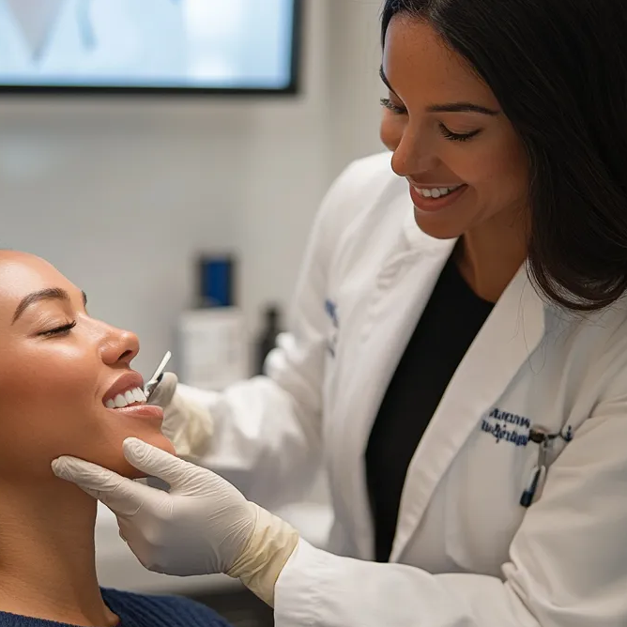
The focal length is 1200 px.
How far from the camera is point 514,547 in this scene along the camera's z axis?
126 centimetres

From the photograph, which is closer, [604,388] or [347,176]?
[604,388]

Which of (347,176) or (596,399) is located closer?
(596,399)

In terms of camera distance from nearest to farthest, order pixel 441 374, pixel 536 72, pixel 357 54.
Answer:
pixel 536 72 → pixel 441 374 → pixel 357 54

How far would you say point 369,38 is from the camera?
2.30 metres

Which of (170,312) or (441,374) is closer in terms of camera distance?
(441,374)

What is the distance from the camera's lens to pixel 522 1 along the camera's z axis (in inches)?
44.4

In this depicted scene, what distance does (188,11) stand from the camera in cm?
223

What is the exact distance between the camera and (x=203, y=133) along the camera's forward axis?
2382 mm

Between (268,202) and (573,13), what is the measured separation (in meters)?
1.38

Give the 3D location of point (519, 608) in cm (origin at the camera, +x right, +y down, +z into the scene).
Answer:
(21, 30, 123)

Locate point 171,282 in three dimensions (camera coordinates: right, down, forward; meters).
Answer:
(-0.28, -0.06, 2.40)

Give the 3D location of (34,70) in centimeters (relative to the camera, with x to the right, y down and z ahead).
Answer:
(-50, -43, 212)

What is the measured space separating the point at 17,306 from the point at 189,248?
1175 mm

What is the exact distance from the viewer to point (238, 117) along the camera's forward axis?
7.89ft

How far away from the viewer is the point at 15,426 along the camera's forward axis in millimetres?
1216

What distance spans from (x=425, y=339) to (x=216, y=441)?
1.09 feet

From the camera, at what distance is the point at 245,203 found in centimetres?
245

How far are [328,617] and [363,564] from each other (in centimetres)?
7

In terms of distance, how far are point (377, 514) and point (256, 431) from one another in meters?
0.22

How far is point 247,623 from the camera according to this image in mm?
1984

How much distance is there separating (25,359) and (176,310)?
1199 millimetres

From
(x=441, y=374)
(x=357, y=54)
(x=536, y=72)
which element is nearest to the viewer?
(x=536, y=72)
